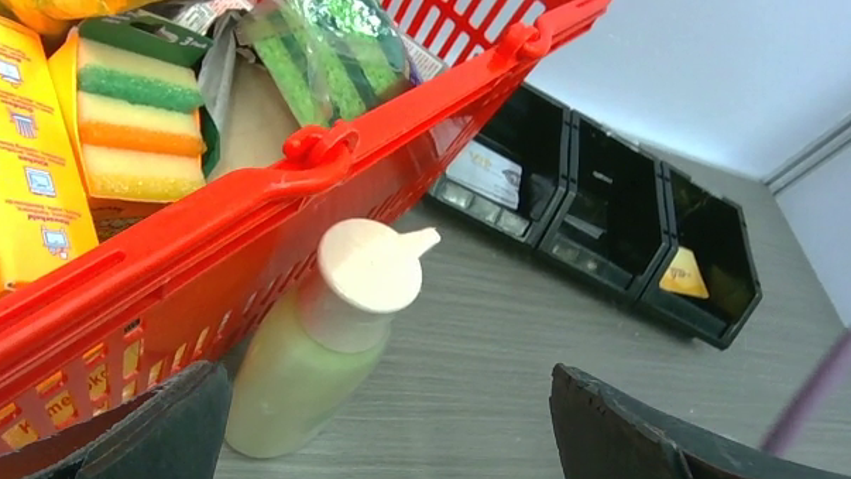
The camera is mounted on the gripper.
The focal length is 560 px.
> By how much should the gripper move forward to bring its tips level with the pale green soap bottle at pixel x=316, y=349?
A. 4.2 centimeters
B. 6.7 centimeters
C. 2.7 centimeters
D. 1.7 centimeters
B.
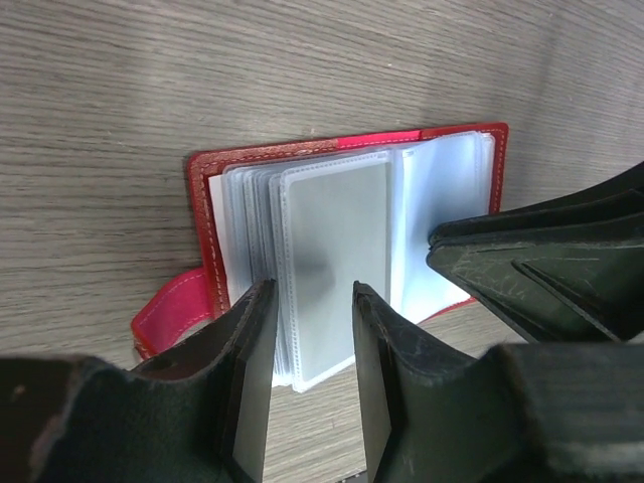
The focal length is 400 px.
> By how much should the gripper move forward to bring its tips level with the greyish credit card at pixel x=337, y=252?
1.7 centimeters
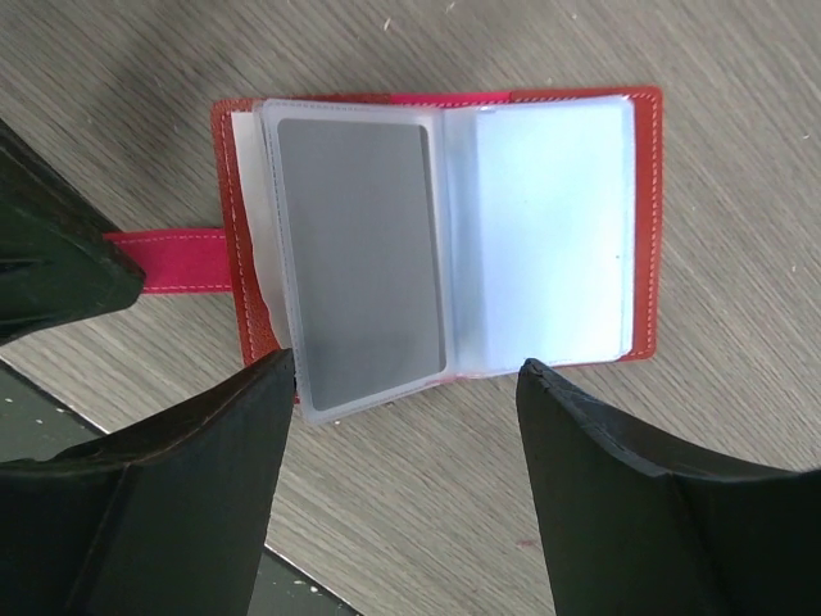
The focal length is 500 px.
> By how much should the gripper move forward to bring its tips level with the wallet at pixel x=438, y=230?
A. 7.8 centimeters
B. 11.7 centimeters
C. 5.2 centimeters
C.
